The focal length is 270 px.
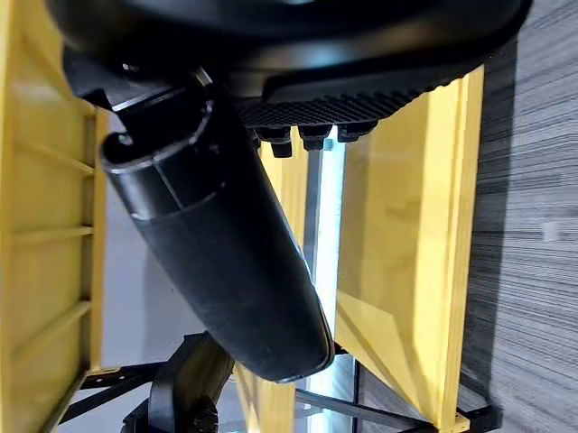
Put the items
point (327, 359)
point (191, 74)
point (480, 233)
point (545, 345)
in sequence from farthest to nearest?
point (480, 233) > point (545, 345) > point (327, 359) > point (191, 74)

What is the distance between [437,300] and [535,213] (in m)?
0.282

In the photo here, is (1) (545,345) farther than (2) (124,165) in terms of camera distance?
Yes

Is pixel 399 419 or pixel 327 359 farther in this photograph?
pixel 399 419

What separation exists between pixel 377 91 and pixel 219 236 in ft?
0.162

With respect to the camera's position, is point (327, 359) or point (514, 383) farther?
point (514, 383)

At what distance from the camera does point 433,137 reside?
0.609 metres

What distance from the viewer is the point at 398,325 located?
69.1 cm

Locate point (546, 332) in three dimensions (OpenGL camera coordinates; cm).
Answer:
(53.5, -22.5, -55.2)

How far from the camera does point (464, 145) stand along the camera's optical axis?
55.4 centimetres

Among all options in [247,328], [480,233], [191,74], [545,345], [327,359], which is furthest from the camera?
[480,233]

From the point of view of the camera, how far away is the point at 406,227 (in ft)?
2.218

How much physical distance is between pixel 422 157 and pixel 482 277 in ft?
1.122

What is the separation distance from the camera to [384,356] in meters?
0.730

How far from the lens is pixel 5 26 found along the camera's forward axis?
1.117 feet

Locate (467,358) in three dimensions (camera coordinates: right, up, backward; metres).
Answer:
(0.468, -0.351, -0.704)

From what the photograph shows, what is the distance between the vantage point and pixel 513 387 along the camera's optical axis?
0.601m

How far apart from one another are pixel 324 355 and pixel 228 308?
48 mm

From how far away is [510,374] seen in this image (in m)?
0.610

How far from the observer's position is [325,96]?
6.4cm

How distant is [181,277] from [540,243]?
0.756 m

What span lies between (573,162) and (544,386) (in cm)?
45.7

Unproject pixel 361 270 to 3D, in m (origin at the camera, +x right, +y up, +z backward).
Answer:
(0.230, -0.144, -0.840)
